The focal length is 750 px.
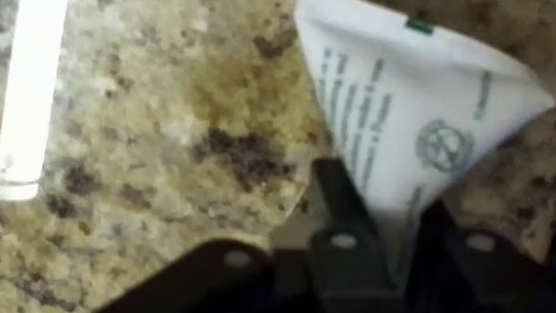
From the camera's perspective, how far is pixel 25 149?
0.682ft

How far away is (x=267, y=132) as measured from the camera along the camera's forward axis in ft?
0.670

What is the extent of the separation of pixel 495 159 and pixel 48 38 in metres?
0.125

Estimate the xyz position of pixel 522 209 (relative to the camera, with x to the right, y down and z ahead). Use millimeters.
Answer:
(66, 14, 209)

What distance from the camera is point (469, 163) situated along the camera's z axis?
148mm

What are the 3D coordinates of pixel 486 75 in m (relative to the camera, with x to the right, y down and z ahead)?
(0.041, -0.016, 0.150)

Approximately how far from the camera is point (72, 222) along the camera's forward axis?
8.41 inches

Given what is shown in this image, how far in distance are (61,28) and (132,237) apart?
2.44 inches

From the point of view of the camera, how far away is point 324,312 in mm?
102

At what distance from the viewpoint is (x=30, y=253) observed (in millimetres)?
217

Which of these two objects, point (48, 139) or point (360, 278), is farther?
point (48, 139)

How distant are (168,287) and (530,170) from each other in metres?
0.127

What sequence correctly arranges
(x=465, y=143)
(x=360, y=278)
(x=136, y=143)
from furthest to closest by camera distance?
(x=136, y=143), (x=465, y=143), (x=360, y=278)

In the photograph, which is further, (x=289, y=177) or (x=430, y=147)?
(x=289, y=177)

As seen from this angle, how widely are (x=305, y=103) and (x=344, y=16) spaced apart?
4.6 cm

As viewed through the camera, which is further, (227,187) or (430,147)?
(227,187)

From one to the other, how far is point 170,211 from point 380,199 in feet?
0.266

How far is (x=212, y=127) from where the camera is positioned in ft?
0.670

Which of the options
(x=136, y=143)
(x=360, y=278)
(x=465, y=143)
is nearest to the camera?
(x=360, y=278)

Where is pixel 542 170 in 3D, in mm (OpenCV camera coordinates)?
(70, 4, 206)

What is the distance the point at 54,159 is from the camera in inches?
8.20

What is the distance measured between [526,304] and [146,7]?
0.421 feet

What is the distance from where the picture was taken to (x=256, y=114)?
20.3 cm
